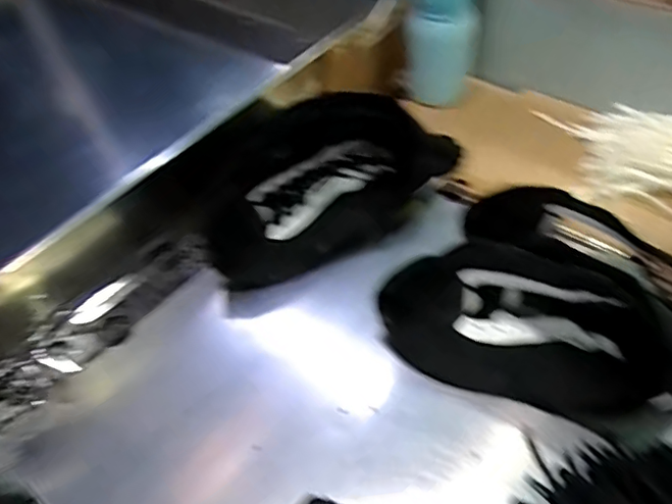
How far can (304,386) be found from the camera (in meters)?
0.528

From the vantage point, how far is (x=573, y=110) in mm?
761

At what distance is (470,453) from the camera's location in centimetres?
47.7

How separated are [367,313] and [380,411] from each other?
3.77 inches

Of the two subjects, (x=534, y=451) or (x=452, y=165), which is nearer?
(x=534, y=451)

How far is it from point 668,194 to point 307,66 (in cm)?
43.7

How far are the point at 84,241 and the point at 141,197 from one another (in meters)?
0.069

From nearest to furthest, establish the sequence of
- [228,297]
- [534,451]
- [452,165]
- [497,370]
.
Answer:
[534,451] → [497,370] → [228,297] → [452,165]

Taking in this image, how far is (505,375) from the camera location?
1.680 ft

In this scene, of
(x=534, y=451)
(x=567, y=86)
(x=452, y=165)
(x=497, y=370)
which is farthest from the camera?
(x=567, y=86)

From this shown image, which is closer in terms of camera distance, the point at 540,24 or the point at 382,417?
the point at 382,417

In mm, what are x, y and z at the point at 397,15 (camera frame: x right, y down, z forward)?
(82, -317, 779)

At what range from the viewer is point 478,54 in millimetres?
789

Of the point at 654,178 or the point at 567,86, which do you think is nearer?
the point at 654,178

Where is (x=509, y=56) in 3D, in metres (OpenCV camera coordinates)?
(0.236, -0.266, 0.784)

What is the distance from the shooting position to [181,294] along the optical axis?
0.603m

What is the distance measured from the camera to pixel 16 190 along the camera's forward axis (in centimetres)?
88.2

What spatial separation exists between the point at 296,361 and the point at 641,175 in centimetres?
42.3

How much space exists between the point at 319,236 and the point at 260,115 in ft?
0.494

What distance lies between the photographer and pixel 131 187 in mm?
577

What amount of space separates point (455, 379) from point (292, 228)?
0.243 meters

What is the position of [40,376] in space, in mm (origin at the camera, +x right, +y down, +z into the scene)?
(-279, 118, 558)

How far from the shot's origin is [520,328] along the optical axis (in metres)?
0.536
